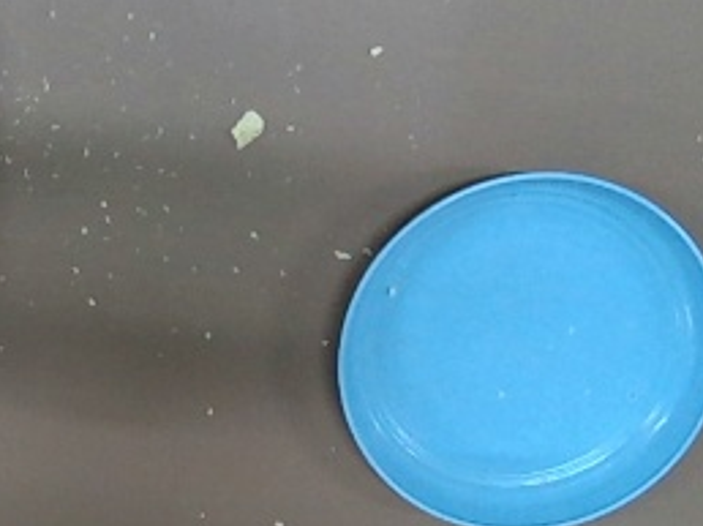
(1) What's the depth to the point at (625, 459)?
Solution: That's 608 mm.
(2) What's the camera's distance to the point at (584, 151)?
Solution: The camera is 567 mm from the point at (584, 151).
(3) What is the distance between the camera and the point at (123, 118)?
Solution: Approximately 525 mm.
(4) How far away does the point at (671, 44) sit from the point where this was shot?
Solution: It's about 558 mm away.
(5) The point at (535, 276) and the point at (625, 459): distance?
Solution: Roughly 115 mm in a straight line.
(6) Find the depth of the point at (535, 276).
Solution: It's roughly 576 mm from the lens.
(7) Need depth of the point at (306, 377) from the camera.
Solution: 579 mm from the camera.
